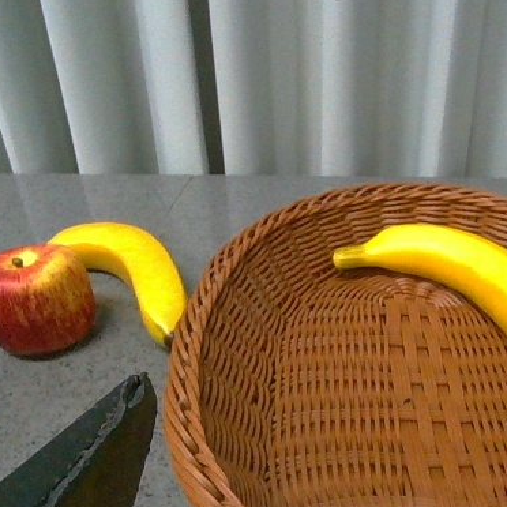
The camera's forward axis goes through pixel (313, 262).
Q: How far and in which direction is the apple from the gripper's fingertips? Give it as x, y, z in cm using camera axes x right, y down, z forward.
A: (-17.4, 0.0, 21.9)
